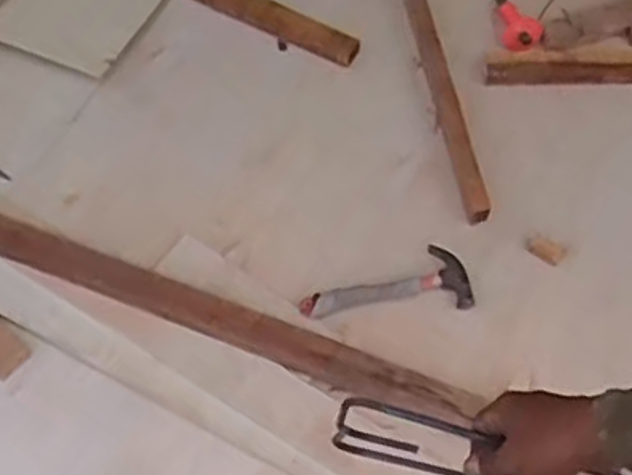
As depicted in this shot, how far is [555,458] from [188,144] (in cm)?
124.0

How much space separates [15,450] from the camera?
4.825 ft

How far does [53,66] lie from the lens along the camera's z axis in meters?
1.787

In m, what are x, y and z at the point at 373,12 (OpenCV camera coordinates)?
(0.121, -0.465, 1.846)

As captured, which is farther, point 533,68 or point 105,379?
point 533,68

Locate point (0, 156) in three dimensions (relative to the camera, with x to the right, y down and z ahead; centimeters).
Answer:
(-57.5, -15.0, 173.8)

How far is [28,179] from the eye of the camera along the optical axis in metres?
1.718

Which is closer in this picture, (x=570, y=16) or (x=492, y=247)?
(x=492, y=247)

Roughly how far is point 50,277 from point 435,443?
27.59 inches

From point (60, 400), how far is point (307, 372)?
15.51 inches

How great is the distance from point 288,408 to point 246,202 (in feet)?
1.258

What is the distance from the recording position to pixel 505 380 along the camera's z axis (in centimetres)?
152.9

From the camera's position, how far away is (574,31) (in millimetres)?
1824

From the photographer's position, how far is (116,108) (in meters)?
1.772

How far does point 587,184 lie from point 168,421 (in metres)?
0.889

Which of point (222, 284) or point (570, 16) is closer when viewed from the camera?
point (222, 284)

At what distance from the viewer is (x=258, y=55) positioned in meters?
1.837

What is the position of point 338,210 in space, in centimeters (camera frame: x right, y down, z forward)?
(4.3, -5.0, 165.2)

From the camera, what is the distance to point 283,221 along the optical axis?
1.638m

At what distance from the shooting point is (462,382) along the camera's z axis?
5.048 feet

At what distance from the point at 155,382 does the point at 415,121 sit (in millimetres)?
684
